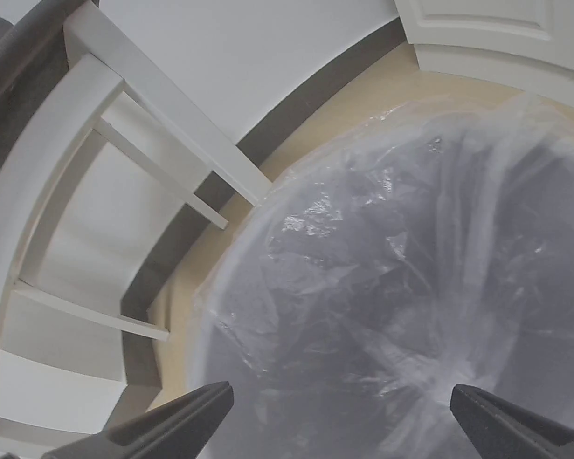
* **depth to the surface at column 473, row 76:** 16.8in
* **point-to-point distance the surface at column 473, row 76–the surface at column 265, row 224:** 25.7in
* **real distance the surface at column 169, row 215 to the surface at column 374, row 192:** 25.0in
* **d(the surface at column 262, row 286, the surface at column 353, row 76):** 31.8in
